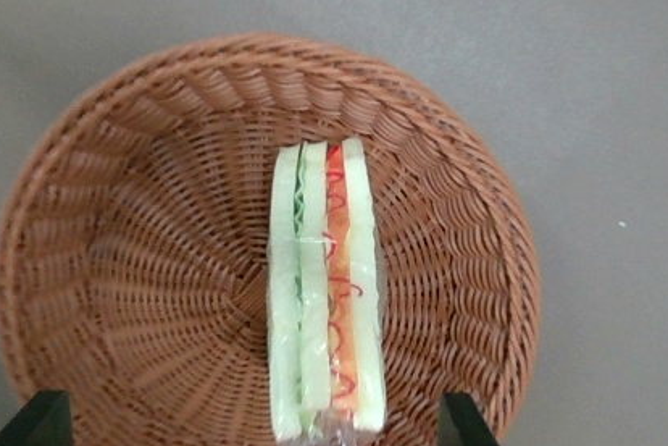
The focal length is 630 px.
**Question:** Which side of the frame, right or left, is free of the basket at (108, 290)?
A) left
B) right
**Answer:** B)

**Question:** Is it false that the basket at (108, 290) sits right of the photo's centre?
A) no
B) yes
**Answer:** B)

